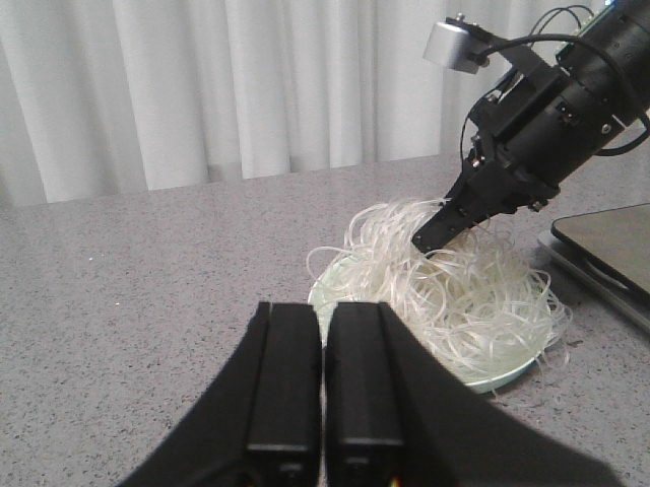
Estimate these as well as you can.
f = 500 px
- hey which is further back, point (212, 266) or point (171, 448)
- Point (212, 266).
- hey which is further back, point (190, 27) or point (450, 390)
- Point (190, 27).
- hey which is further back, point (558, 79) or point (342, 362)
- Point (558, 79).
- How far off is point (558, 79) from point (190, 27) (metres)?
- 0.510 metres.
